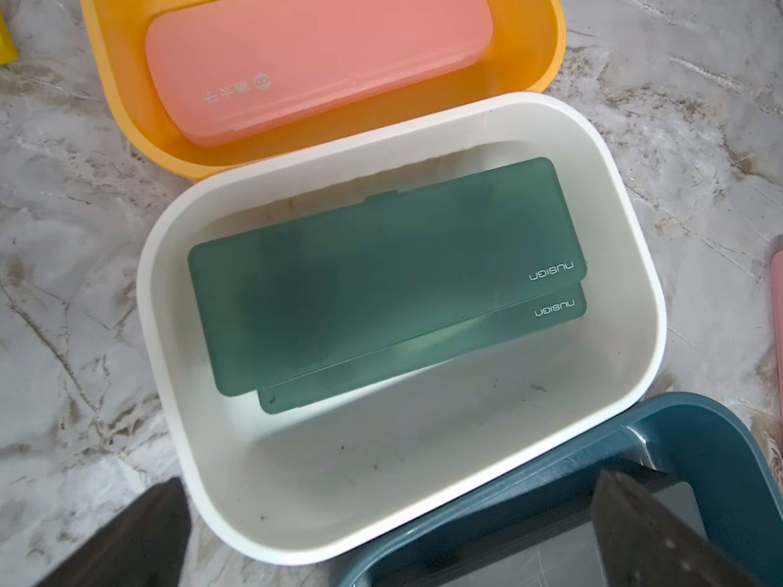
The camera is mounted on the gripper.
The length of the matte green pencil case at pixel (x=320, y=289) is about 0.193 m.
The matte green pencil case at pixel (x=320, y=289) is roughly 0.094 m across.
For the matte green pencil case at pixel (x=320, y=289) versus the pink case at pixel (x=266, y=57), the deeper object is the pink case.
